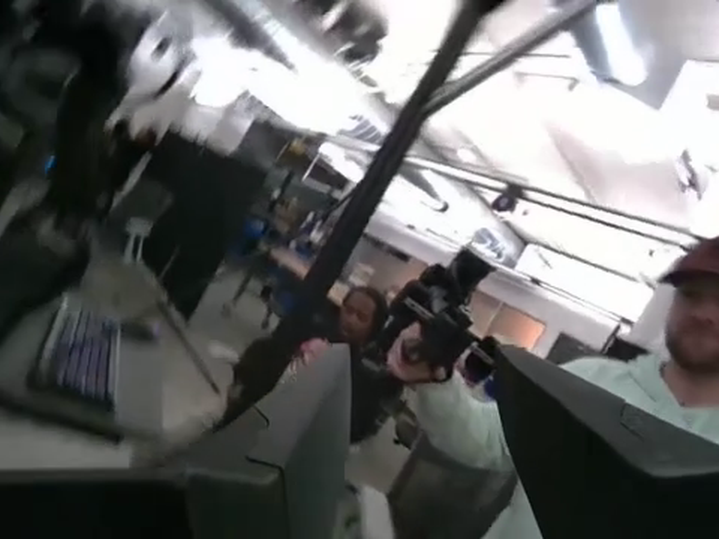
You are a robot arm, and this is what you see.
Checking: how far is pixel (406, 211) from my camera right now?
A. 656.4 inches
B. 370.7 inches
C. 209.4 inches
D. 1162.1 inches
C
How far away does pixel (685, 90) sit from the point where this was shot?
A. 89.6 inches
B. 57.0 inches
A
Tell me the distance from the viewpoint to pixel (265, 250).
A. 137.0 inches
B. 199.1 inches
B
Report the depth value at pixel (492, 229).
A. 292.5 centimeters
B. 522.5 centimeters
B
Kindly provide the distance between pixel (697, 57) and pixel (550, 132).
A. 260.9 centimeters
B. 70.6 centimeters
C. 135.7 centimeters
C
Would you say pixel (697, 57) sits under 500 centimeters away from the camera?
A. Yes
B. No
A
